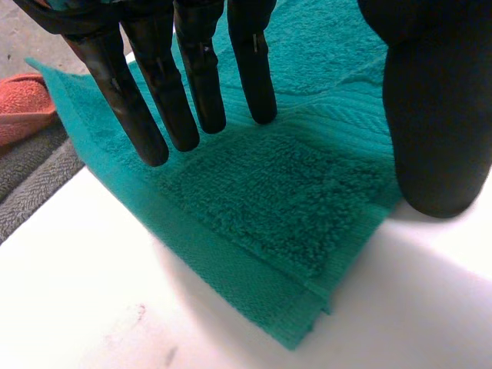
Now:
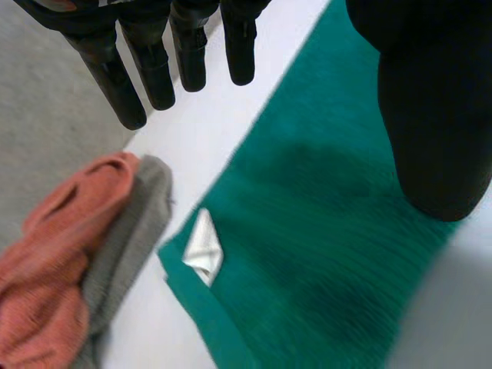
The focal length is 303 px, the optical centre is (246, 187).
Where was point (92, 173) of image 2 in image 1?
[14, 82]
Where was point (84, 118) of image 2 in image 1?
[28, 48]
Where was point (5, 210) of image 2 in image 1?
out of view
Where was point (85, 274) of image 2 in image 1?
out of view
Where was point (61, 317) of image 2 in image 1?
out of view
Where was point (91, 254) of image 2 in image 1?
out of view
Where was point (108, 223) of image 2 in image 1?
[14, 138]
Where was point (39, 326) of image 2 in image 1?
out of view
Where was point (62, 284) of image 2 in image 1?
out of view
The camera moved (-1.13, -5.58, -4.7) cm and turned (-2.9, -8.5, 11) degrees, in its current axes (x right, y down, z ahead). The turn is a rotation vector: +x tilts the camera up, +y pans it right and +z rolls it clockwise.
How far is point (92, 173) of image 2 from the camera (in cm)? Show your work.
Match in image 1: (14, 82)
Lens distortion: small
Without the rotation = (14, 82) rotated by (2.9, 8.5, -11) degrees = (60, 114)
Parallax in y = 114 - 173 = -59 px
Pixels from centre = 114 - 187 = -73 px
Depth = (focal length · move down - pixels from centre · move ahead) / parallax = (303 · (-5.58) - (-73) · (-4.7)) / (-59) = (-1690.74 - 343.1) / (-59) = -2033.84 / (-59) = 34.5 cm
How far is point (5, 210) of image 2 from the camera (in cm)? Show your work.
Match in image 1: out of view, so can't triangulate
Depth ≈ 56.0 cm
